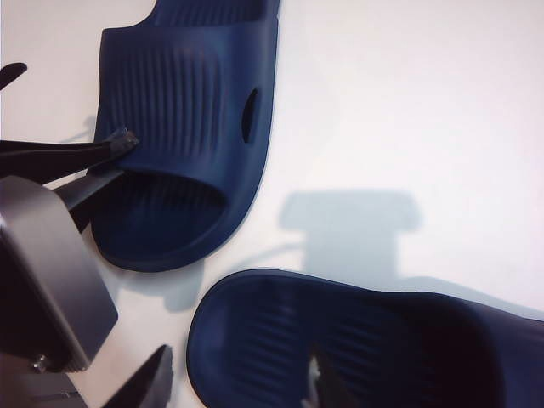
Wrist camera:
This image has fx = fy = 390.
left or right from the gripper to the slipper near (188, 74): Left
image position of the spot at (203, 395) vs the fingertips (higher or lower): Lower
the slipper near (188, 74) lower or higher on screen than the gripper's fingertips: Higher
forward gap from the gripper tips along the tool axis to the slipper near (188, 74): 7 in
